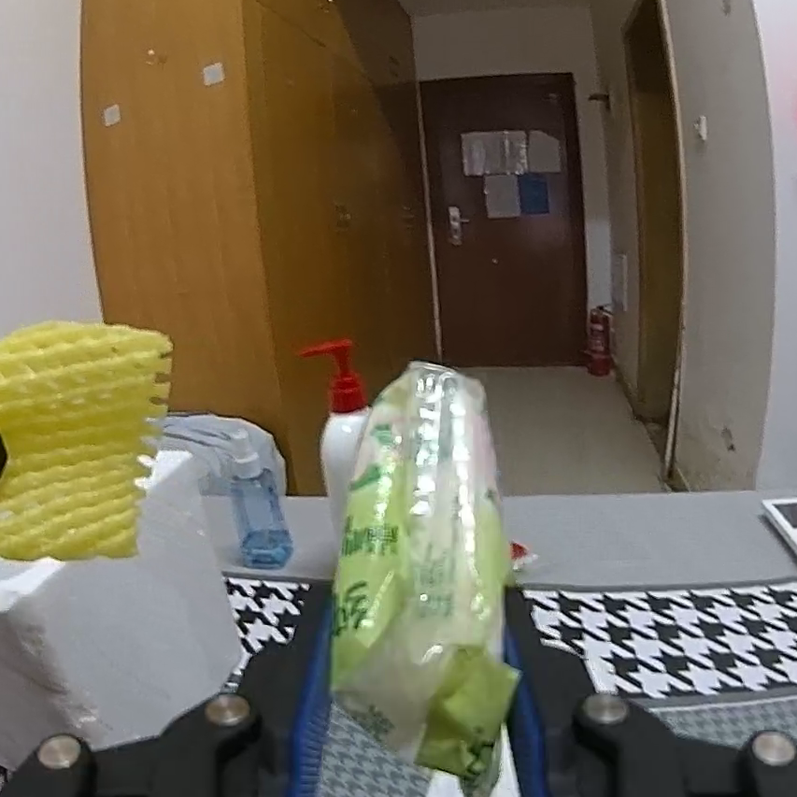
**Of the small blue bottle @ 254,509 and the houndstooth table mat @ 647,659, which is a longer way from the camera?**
The more distant is the small blue bottle.

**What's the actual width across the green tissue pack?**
About 33 millimeters.

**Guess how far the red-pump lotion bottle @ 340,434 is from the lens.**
I'd estimate 420 millimeters.

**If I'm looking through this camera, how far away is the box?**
Estimated at 214 millimeters.

